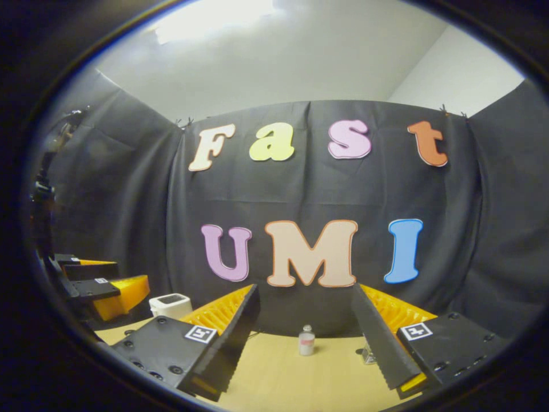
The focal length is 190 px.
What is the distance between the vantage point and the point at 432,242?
0.54m

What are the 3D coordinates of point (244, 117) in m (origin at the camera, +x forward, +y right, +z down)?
(0.919, -0.188, -0.561)

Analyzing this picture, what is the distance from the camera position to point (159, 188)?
95.7cm

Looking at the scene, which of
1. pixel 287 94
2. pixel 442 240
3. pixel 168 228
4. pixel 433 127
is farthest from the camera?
pixel 287 94

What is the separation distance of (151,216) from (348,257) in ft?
3.40

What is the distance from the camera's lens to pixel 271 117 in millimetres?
861

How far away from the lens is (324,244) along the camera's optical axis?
67.7 cm

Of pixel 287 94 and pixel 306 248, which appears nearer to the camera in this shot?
pixel 306 248

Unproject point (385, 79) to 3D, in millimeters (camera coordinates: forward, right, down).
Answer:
(1397, 1221, -1773)

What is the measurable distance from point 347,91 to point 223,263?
241.2 centimetres

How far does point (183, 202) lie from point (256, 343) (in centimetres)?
87.7

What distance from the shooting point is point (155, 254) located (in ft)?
2.82

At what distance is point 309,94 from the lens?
1.79 meters

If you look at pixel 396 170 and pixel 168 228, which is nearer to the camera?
pixel 396 170

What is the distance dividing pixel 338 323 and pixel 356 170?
0.76m

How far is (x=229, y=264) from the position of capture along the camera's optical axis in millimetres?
797

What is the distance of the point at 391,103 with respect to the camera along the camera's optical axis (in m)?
0.67

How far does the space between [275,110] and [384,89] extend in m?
1.87

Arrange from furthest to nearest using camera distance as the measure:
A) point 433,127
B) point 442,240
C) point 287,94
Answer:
point 287,94, point 433,127, point 442,240

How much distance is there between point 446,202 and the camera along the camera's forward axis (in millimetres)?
528

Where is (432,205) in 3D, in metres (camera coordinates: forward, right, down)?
(0.552, 0.642, -0.010)

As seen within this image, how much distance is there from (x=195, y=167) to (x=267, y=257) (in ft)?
2.20
